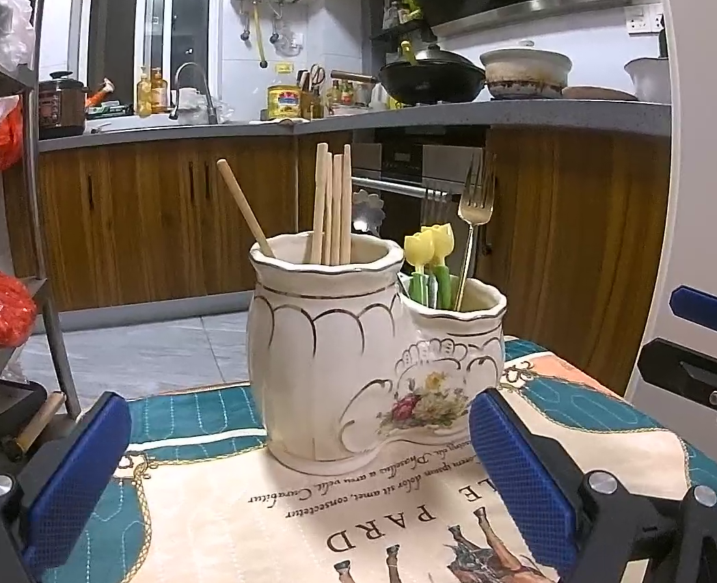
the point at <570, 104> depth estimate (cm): 53.0
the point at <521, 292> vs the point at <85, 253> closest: point at <521, 292>
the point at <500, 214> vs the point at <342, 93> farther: point at <342, 93>
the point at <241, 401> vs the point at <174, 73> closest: point at <241, 401>
